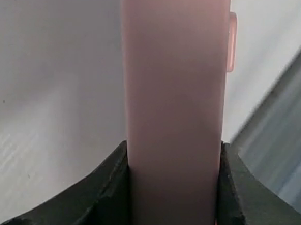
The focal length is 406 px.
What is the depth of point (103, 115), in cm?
19.2
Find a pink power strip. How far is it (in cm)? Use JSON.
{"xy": [175, 7], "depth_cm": 8.6}
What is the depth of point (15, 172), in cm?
17.4
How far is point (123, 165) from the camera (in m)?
0.114
